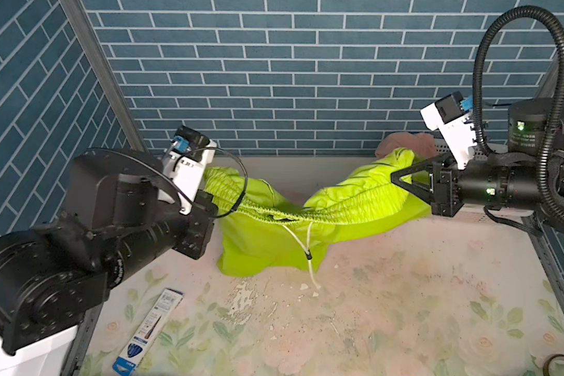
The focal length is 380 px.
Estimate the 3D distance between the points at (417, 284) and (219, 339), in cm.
49.6
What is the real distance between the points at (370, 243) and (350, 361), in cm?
31.7
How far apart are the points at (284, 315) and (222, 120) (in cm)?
61.4
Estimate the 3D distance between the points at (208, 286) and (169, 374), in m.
0.21
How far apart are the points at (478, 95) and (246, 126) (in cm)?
85.9
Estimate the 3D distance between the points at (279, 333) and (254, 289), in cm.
12.7
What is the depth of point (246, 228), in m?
0.68
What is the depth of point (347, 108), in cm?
112.8
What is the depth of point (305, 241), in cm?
62.7
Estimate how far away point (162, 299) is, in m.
0.92
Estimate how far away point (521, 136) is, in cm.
40.8
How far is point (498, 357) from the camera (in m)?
0.85
